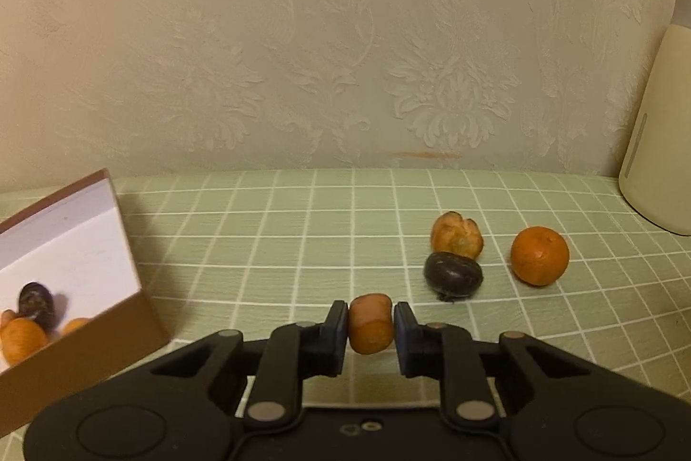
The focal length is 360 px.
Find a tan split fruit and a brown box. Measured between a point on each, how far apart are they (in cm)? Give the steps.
Tan split fruit: at (457, 235), depth ≈ 23.5 cm
Brown box: at (86, 332), depth ≈ 13.8 cm
Difference across the image ≈ 21.7 cm
Depth difference = 23.5 - 13.8 = 9.7 cm
Straight-line distance = √(difference across the image² + depth difference²) = √(21.7² + 9.7²) = 23.8 cm
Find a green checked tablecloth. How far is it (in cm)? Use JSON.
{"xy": [286, 246], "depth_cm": 26.7}
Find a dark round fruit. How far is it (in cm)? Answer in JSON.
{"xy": [453, 275], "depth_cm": 21.0}
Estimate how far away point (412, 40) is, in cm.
31.1
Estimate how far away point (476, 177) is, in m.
0.354
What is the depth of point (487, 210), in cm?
31.3
